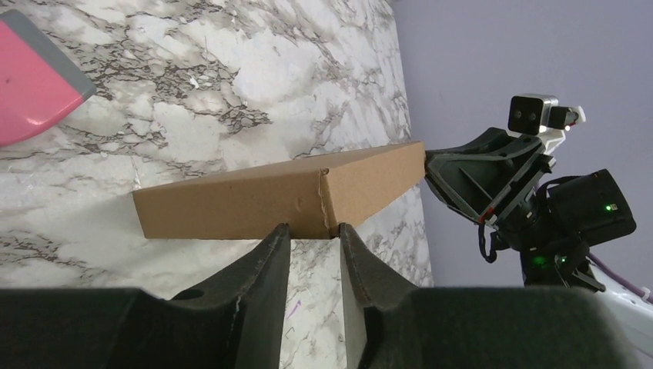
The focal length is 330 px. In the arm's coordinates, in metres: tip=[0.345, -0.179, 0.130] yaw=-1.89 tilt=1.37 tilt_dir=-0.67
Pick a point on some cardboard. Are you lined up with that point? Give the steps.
Cardboard: at (313, 192)
Where the gripper would land, going straight down: (153, 248)
Error right in the image ≈ -0.015 m (as if seen from straight overhead; perspective puts the point's pixel right of the landing spot)
Error up in the image ≈ 0.012 m
Image right, in the arm's axes = (cos(yaw), sin(yaw)) = (cos(-1.89), sin(-1.89)) = (-0.314, -0.949)
Image up, in the arm's axes = (-sin(yaw), cos(yaw)) = (0.949, -0.314)
Move = error right × image right + error up × image up = -0.015 × (-0.314, -0.949) + 0.012 × (0.949, -0.314) = (0.016, 0.010) m
Goal = tip + move = (0.345, -0.179) + (0.016, 0.010) = (0.361, -0.169) m
Distance to move = √(0.016² + 0.010²) = 0.019 m
Lined up (within 0.02 m)? 0.019 < 0.02, so yes
